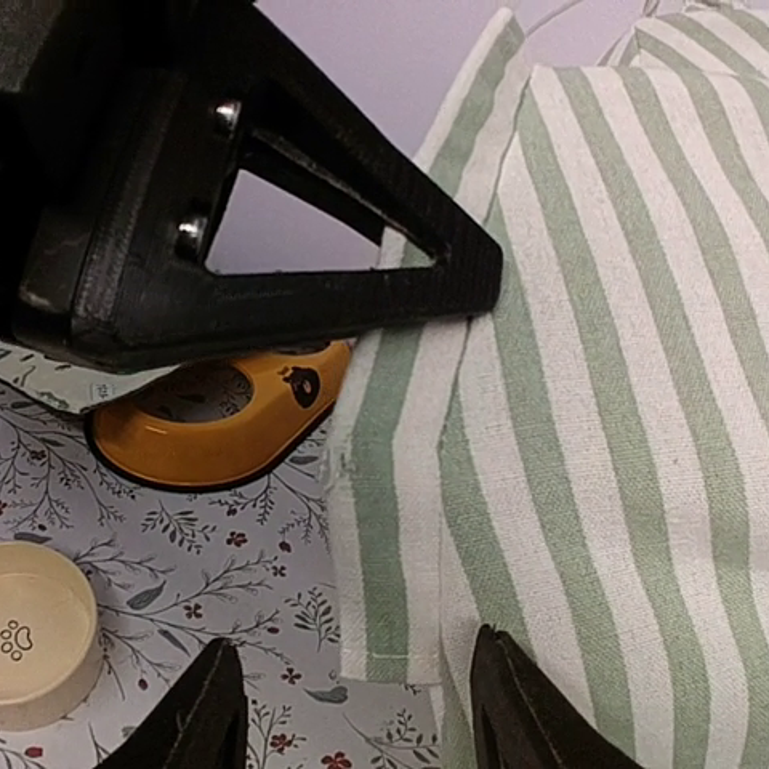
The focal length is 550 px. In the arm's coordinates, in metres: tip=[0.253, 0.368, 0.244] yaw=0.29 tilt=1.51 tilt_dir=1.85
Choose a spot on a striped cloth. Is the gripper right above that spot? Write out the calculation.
Striped cloth: at (607, 468)
Spot straight below the gripper: (356, 670)
Error right in the image ≈ 0.042 m
Error up in the image ≈ 0.018 m
Image right, in the arm's axes = (cos(yaw), sin(yaw)) = (cos(0.29), sin(0.29)) = (0.958, 0.286)
Image up, in the arm's axes = (-sin(yaw), cos(yaw)) = (-0.286, 0.958)
Move = error right × image right + error up × image up = 0.042 × (0.958, 0.286) + 0.018 × (-0.286, 0.958) = (0.035, 0.029) m
Target = tip + move = (0.253, 0.368) + (0.035, 0.029) = (0.288, 0.397) m
Length of the move = √(0.035² + 0.029²) = 0.045 m
Lined up (within 0.02 m)? 0.045 ≥ 0.02, so no
